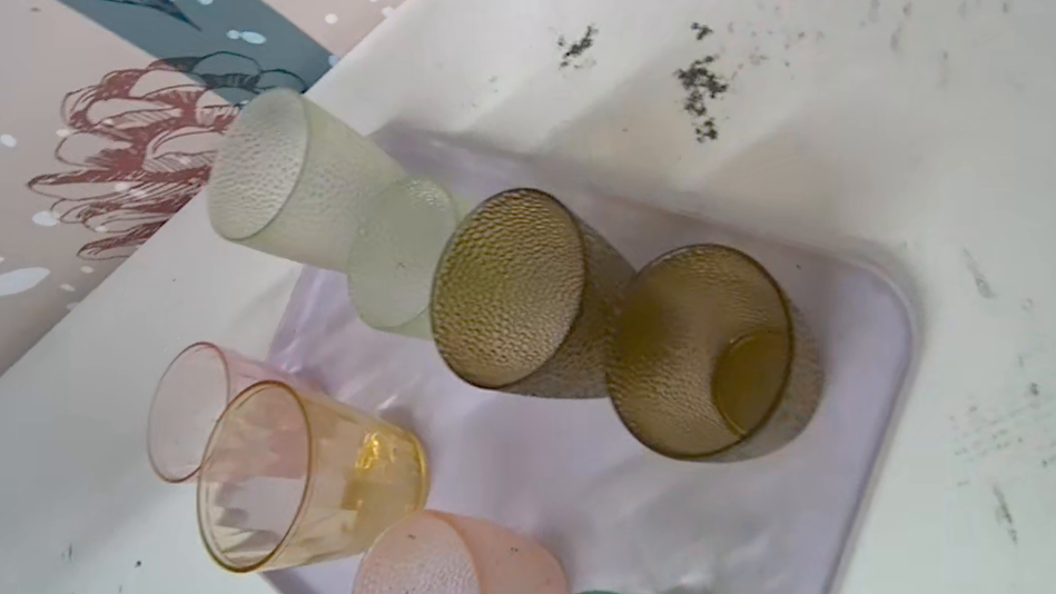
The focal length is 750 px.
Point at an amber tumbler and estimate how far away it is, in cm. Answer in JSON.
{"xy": [532, 277], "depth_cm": 29.2}
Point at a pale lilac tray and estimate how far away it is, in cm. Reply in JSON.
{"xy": [724, 536], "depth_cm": 32.4}
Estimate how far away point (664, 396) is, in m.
0.310
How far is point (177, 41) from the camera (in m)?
0.544
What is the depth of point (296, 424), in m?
0.409
